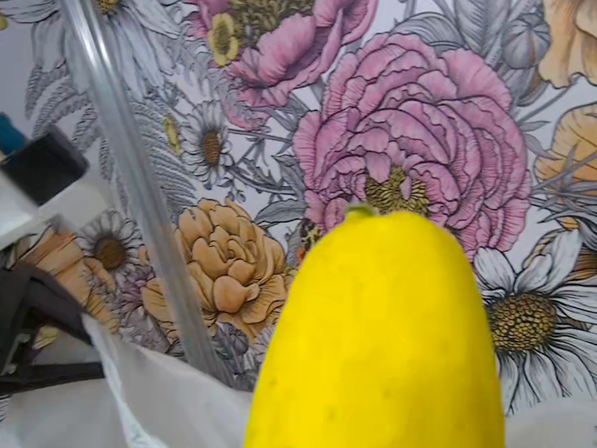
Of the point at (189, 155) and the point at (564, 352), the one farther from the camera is the point at (189, 155).
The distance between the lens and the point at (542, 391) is 54.5 centimeters.
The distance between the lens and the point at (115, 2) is 85.1 centimeters.
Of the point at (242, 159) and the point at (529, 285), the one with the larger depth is the point at (242, 159).
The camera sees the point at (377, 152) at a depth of 62.8 centimeters.
